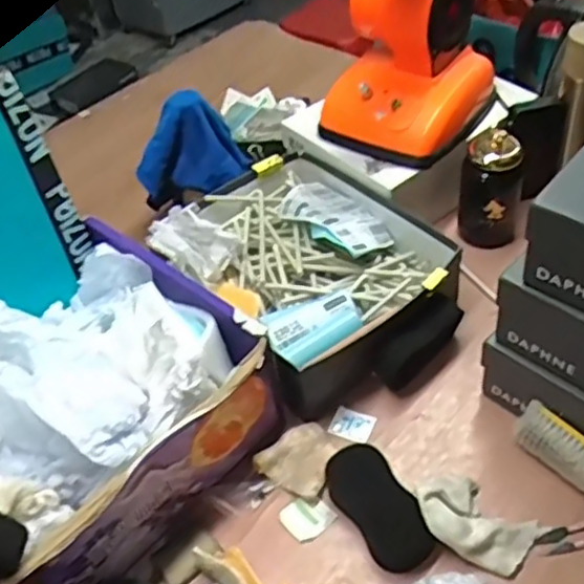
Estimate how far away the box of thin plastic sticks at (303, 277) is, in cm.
87.0
